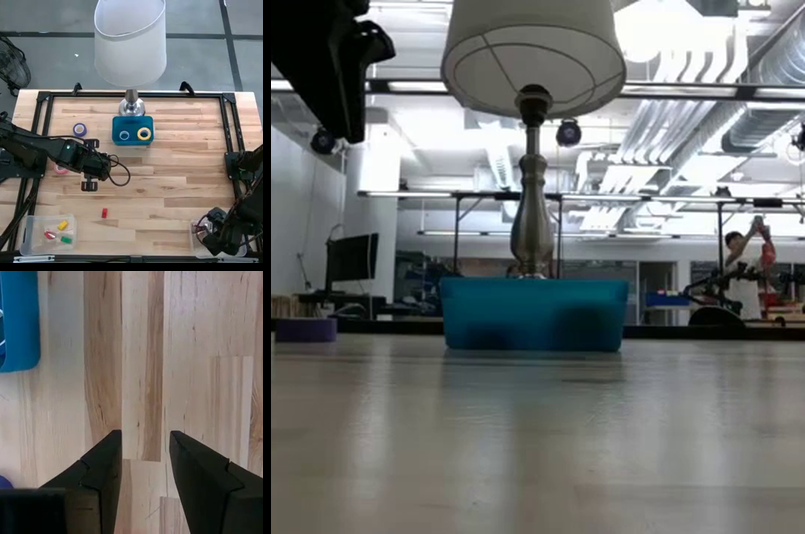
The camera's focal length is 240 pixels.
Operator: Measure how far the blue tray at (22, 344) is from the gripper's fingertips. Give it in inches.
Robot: 7.6 in
